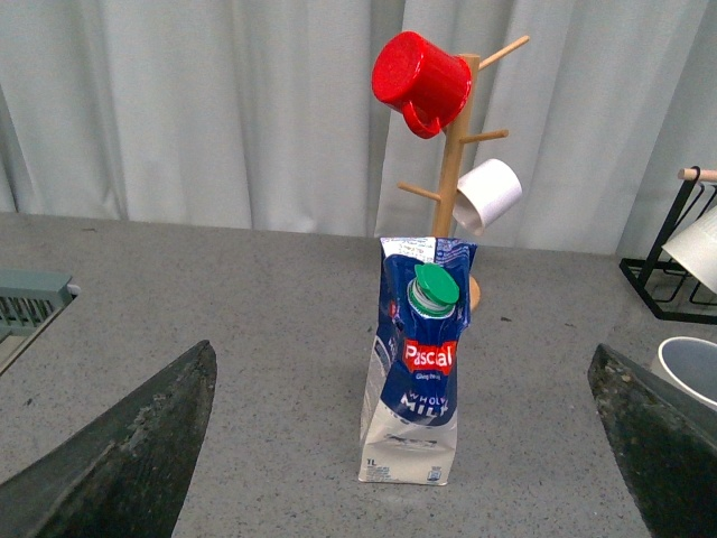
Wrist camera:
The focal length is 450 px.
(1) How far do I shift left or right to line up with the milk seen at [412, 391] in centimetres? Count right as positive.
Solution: 2.4
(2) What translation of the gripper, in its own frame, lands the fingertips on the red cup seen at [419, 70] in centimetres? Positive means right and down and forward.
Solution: [4.4, -2.8, 34.7]
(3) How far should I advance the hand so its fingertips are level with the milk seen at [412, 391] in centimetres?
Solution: 12.5
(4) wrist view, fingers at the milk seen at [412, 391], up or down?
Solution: down
